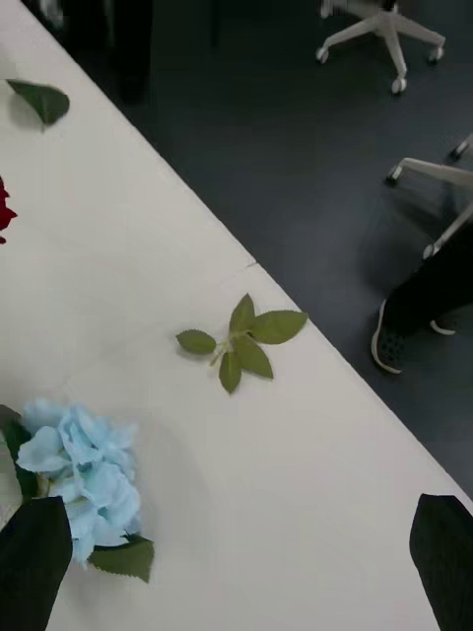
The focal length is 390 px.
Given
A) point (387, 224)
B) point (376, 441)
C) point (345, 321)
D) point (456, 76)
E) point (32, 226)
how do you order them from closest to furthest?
1. point (376, 441)
2. point (32, 226)
3. point (345, 321)
4. point (387, 224)
5. point (456, 76)

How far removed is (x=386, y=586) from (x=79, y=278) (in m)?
0.471

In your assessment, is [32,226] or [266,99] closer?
[32,226]

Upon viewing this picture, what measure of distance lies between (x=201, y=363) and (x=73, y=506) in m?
0.196

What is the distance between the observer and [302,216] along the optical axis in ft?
5.034

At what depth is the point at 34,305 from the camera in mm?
455

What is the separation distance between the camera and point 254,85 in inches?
71.89

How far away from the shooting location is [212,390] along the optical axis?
436mm

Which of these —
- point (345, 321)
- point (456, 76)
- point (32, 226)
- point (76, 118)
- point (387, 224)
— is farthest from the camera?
point (456, 76)

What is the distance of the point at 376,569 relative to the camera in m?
0.380

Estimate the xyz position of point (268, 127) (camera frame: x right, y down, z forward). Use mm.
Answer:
(165, -843, 1717)

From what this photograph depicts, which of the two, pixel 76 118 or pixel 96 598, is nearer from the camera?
pixel 96 598

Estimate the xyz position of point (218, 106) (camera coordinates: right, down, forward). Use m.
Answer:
(-0.059, -0.945, 1.733)

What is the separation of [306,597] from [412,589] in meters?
0.107

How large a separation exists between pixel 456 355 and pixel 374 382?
1.078ft

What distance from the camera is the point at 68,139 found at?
569mm

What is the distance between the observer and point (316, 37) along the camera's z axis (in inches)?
80.53

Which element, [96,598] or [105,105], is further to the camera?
[105,105]

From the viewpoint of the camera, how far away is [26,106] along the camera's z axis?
0.587 m

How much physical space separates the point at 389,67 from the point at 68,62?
6.461 feet

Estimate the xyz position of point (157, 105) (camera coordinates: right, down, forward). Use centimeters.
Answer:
(-32.7, -93.4, 169.4)

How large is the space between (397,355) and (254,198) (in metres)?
0.800

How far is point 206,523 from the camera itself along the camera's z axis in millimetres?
380
